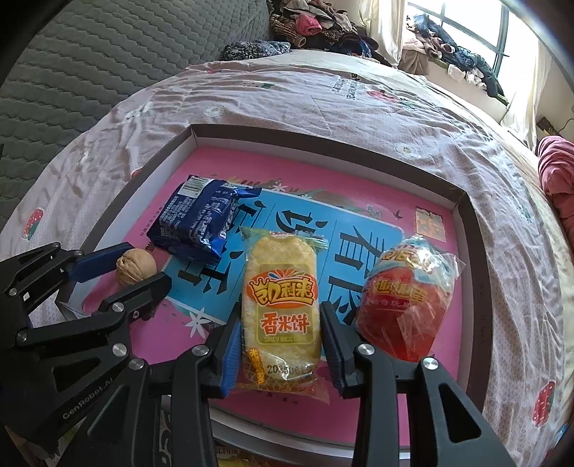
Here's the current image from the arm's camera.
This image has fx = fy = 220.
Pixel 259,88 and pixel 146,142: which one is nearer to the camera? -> Pixel 146,142.
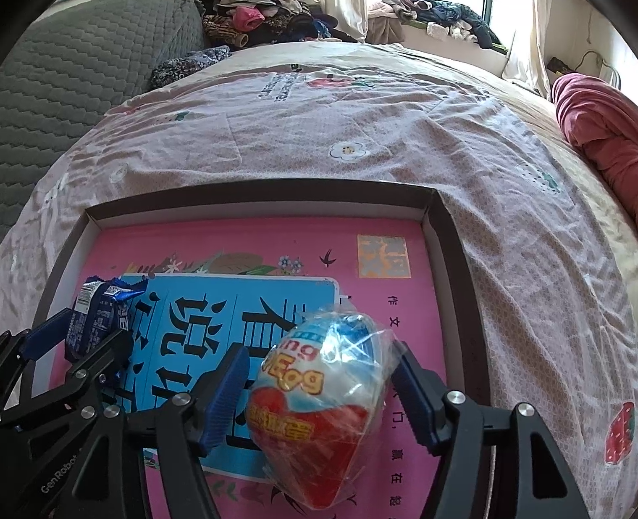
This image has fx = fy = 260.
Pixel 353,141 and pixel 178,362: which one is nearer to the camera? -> Pixel 178,362.
